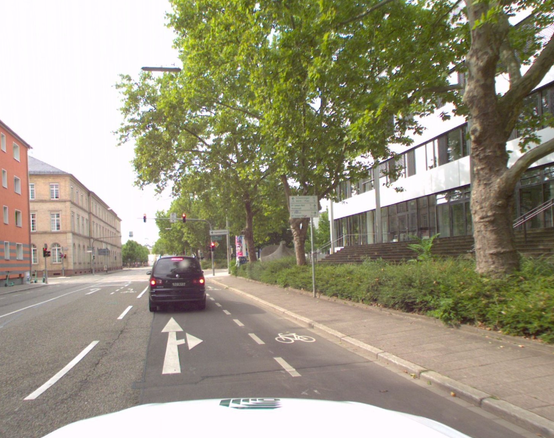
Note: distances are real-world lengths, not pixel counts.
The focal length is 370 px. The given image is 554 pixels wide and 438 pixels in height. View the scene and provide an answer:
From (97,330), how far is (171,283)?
9.67 ft

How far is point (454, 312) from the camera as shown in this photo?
715 centimetres

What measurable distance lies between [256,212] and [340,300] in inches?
645

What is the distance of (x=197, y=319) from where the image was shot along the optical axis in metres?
9.20

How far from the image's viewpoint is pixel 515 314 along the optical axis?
5.96 meters

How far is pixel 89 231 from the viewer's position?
195 ft

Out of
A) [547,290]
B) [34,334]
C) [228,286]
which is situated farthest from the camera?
[228,286]

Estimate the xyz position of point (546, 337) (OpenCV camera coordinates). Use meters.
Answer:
(3.79, 1.68, 5.49)

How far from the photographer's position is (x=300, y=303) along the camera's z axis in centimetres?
1146

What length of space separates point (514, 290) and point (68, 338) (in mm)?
8538

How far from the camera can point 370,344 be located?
20.2ft

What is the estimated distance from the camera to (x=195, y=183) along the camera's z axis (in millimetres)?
31931

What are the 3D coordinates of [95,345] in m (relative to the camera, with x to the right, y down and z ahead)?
(-3.36, 2.30, 6.37)

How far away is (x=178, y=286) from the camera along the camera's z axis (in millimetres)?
10511

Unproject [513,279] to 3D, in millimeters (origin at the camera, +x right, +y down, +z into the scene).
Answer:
(4139, 1086, 6915)

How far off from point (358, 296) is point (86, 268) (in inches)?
2215

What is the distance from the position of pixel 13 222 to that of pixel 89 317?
978 inches

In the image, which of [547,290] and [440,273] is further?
[440,273]

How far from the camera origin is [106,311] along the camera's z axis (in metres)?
11.0

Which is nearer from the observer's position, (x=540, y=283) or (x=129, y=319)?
(x=540, y=283)

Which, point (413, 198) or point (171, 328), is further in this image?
point (413, 198)

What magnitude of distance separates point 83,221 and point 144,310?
171ft

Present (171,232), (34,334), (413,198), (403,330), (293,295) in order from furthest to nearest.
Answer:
(171,232) > (413,198) > (293,295) > (34,334) > (403,330)
